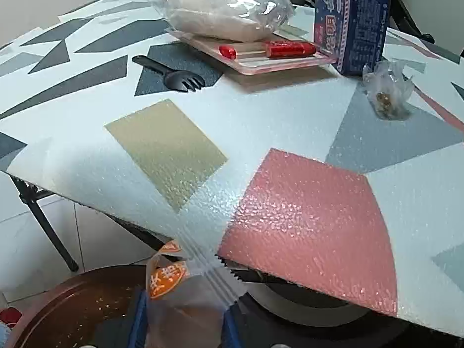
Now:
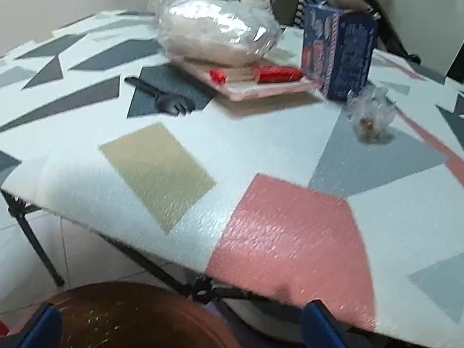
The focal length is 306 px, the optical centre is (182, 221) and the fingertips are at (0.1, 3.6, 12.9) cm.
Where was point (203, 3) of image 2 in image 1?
out of view
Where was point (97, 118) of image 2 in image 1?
[104, 97]
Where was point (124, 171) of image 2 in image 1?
[131, 150]
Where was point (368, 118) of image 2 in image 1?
[384, 93]
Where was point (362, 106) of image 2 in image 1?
[378, 81]
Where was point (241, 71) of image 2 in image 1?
[252, 46]
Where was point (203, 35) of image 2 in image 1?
[212, 11]
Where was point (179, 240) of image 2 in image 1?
[189, 219]
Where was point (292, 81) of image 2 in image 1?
[305, 56]
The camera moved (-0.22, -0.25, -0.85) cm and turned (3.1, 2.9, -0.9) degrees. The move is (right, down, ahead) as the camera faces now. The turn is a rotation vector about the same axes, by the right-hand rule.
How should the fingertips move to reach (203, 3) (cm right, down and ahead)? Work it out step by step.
In image 1: out of view, so can't triangulate
Depth by eye ≈ 23.3 cm
Right of the camera ≈ 2.0 cm
Down from the camera ≈ -20.4 cm
From the fingertips = (right, down, depth) − fingertips = (2.0, -20.4, 23.3) − (0.1, 3.6, 12.9) = (1.9, -24.0, 10.4) cm
Between the fingers? no
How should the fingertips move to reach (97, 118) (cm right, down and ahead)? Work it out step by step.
In image 1: (104, 97)
Lens distortion: too large to triangulate
Depth by eye ≈ 22.8 cm
Right of the camera ≈ -6.8 cm
Down from the camera ≈ -8.3 cm
From the fingertips = (right, down, depth) − fingertips = (-6.8, -8.3, 22.8) − (0.1, 3.6, 12.9) = (-6.9, -11.9, 9.9) cm
Between the fingers? no
